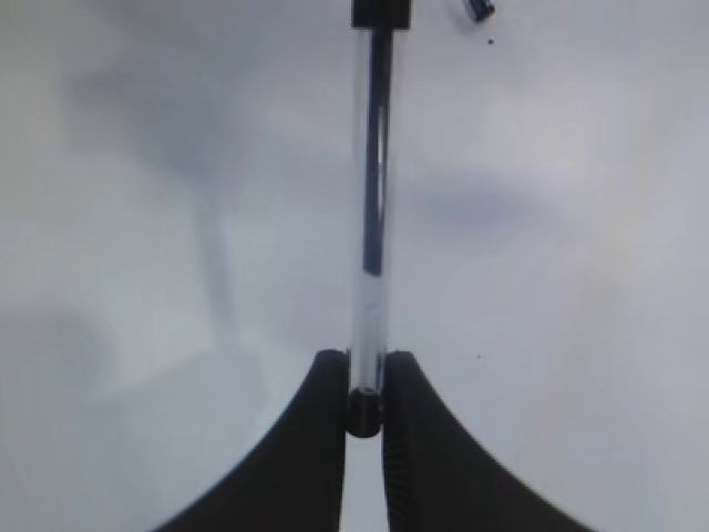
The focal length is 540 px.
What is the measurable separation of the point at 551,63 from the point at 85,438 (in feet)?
0.745

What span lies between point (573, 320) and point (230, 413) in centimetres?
13.6

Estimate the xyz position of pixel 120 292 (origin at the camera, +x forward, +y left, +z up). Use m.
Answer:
(0.205, 0.088, -0.016)

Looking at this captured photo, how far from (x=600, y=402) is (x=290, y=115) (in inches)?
6.44

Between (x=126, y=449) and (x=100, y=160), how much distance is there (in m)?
0.108

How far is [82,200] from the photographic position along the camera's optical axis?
205 millimetres

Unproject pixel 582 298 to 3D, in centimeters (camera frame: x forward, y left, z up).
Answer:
(21.4, -8.9, -2.0)

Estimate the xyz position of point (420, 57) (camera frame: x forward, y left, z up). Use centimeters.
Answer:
(21.3, -2.5, 7.4)

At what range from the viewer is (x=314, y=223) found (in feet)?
0.686

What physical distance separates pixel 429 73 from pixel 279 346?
0.120 meters

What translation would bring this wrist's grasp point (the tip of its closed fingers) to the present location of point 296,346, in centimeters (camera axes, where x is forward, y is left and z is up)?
(8.6, 2.5, -0.6)

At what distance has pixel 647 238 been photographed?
0.216 m

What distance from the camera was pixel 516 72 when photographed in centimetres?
21.5

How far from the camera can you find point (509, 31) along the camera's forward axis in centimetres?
21.5

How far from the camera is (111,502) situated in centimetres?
20.1

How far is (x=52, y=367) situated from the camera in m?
0.202

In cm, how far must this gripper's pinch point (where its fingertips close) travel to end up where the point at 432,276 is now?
9.7

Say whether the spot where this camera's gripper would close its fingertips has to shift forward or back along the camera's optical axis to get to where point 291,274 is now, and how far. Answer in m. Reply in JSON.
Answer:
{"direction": "forward", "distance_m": 0.087}

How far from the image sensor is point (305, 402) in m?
0.094

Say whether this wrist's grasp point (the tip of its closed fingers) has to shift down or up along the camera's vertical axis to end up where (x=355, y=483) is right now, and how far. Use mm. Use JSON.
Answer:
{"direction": "down", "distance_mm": 57}

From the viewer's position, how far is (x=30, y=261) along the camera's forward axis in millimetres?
203

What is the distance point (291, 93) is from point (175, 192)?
2.29 inches
